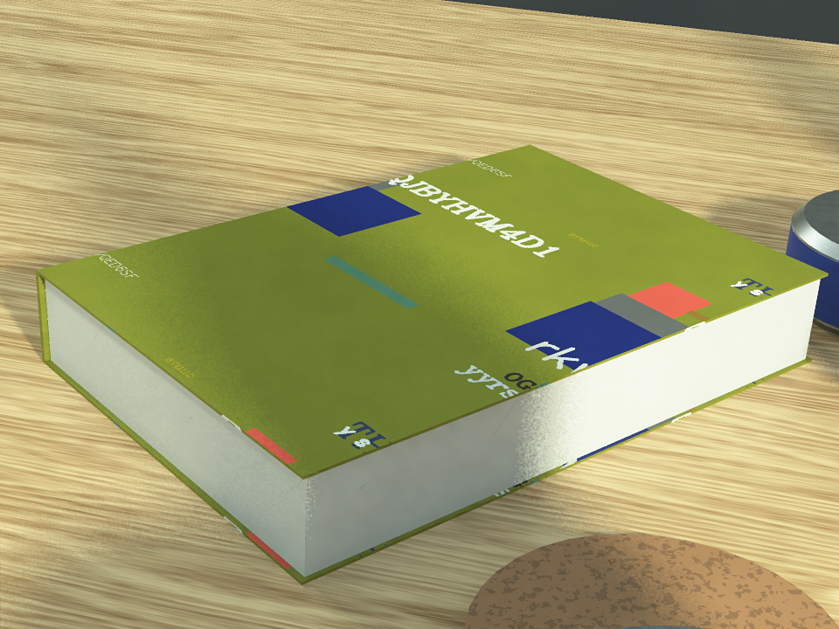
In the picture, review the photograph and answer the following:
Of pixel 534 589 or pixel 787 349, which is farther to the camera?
pixel 787 349

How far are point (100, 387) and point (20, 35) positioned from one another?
436 millimetres

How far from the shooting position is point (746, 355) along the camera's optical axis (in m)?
0.507

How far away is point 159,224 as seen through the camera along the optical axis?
0.618 m

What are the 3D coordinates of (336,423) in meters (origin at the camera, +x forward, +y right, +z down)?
(0.411, -0.023, 0.031)

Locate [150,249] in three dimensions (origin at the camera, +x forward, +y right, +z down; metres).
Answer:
(0.510, -0.094, -0.023)

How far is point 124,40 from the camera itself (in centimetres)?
85.3

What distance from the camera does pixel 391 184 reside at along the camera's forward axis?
0.575 metres

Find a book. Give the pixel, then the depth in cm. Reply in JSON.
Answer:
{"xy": [418, 344], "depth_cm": 45.6}

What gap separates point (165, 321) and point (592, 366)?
13.4 cm

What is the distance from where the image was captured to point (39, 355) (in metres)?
0.512

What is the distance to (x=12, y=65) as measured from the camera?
80.1 centimetres

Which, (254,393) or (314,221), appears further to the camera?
(314,221)

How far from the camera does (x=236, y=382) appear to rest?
430 millimetres

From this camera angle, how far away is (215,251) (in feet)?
1.677

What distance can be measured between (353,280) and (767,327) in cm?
14.5

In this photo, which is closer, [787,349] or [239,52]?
[787,349]

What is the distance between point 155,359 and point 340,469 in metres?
0.077
